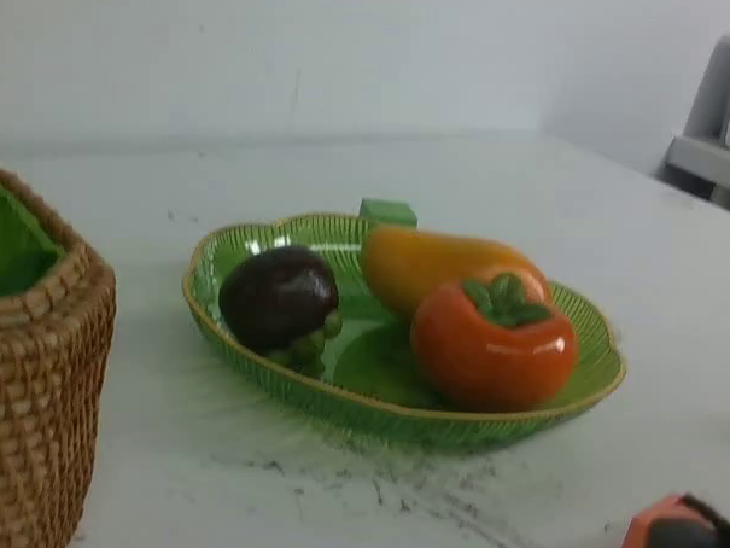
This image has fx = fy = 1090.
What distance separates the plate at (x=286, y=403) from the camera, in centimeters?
Looks like 55.1 centimeters.
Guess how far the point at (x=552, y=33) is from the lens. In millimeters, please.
1173 millimeters.
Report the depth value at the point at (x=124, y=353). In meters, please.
Close to 0.583 meters.
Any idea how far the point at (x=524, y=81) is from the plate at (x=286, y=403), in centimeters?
Roughly 72.3 centimeters.
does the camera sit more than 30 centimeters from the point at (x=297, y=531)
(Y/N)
Y
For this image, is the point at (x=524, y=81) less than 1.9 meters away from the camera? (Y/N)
Y
